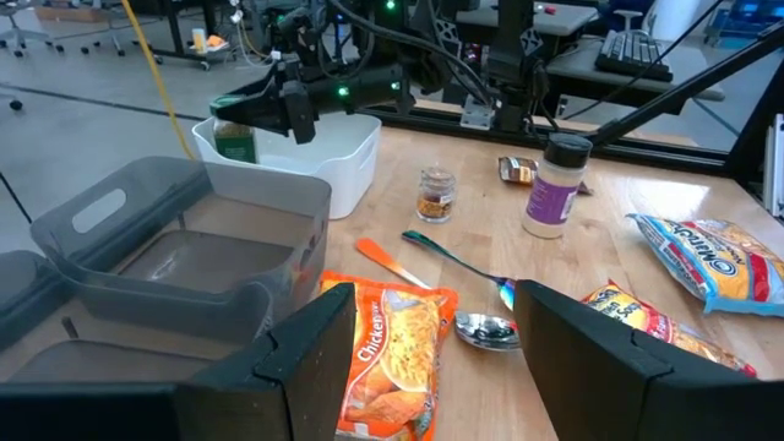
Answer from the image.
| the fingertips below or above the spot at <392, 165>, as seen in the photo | below |
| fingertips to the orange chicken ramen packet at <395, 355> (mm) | left by 11, then down by 117, then forward by 122 |
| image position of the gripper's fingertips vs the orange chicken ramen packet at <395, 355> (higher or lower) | higher |
